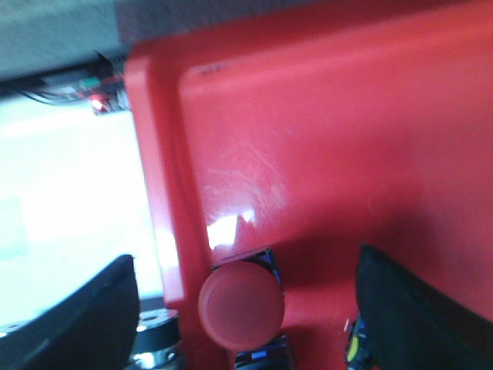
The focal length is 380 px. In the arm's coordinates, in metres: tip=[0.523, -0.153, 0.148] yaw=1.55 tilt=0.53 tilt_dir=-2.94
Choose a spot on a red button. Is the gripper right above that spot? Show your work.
Red button: at (242, 298)
Spot straight below the gripper: (265, 265)
Error right in the picture ≈ -0.011 m
Error up in the picture ≈ -0.013 m
Picture right, in the arm's axes = (cos(yaw), sin(yaw)) = (cos(1.55), sin(1.55)) = (0.021, 1.000)
Picture up, in the arm's axes = (-sin(yaw), cos(yaw)) = (-1.000, 0.021)
Move = error right × picture right + error up × picture up = -0.011 × (0.021, 1.000) + (-0.013) × (-1.000, 0.021) = (0.013, -0.011) m
New position = tip + move = (0.523, -0.153) + (0.013, -0.011) = (0.536, -0.164) m
Distance to move = √(0.013² + (-0.011)²) = 0.017 m
Lined up (within 0.02 m)? 0.017 < 0.02, so yes
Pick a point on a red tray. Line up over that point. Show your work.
Red tray: at (312, 131)
Spot straight below the gripper: (265, 265)
Error right in the picture ≈ 0.027 m
Error up in the picture ≈ 0.080 m
Picture right, in the arm's axes = (cos(yaw), sin(yaw)) = (cos(1.55), sin(1.55)) = (0.021, 1.000)
Picture up, in the arm's axes = (-sin(yaw), cos(yaw)) = (-1.000, 0.021)
Move = error right × picture right + error up × picture up = 0.027 × (0.021, 1.000) + 0.080 × (-1.000, 0.021) = (-0.079, 0.029) m
New position = tip + move = (0.523, -0.153) + (-0.079, 0.029) = (0.444, -0.124) m
Distance to move = √((-0.079)² + 0.029²) = 0.084 m
Lined up before moving (within 0.02 m)? 0.084 ≥ 0.02, so no
